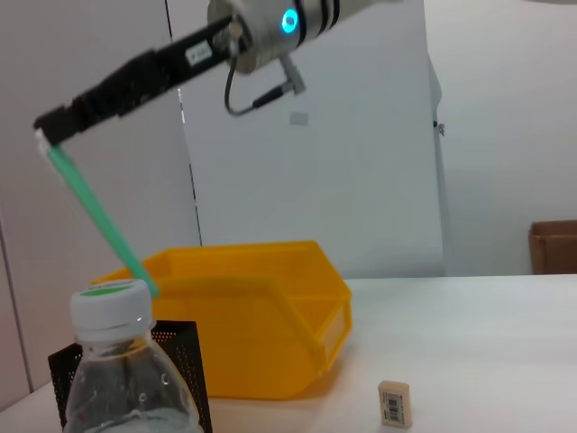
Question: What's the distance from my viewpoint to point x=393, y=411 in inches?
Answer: 16.9

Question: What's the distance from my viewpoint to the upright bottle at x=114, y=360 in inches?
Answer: 8.9

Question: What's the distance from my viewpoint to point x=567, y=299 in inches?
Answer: 25.8

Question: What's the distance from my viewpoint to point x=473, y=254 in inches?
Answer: 108.4

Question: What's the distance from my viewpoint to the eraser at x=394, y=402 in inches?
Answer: 16.9

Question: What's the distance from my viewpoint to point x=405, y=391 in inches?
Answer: 16.7

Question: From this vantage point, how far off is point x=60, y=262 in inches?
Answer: 24.9

